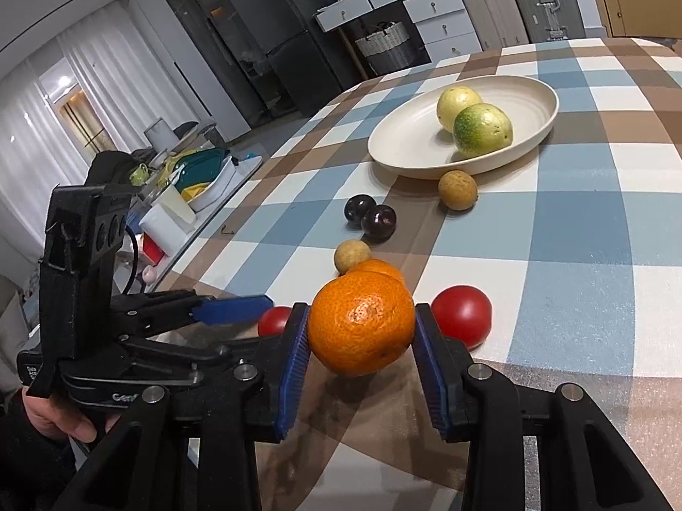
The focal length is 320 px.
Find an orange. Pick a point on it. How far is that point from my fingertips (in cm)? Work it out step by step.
Where the fingertips would meet: at (364, 323), depth ≈ 12.9 cm
Orange: at (359, 324), depth ≈ 10.0 cm
Forward = object depth − fingertip depth = 10.0 − 12.9 = -2.9 cm
Right of the fingertips ≈ -0.2 cm
Down from the fingertips ≈ -0.8 cm
Total distance = √(forward² + right² + down²) = √((-2.9)² + (-0.2)² + (-0.8)²) = 3.0 cm
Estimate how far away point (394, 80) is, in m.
0.57
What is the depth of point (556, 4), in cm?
107.8
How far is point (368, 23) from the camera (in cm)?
186.9
